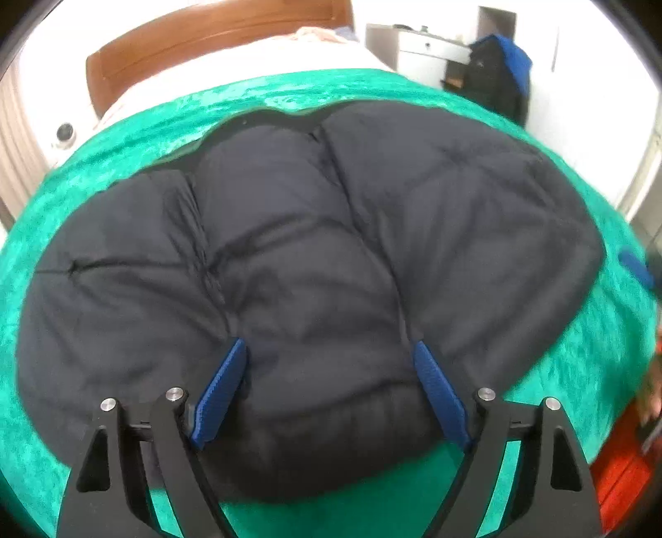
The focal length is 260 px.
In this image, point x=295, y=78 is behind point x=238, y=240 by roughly 576 mm.
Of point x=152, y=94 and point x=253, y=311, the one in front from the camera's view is point x=253, y=311.
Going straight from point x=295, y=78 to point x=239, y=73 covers 408 mm.
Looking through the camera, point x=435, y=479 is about 93 mm away.
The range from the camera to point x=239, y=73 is 859 mm.
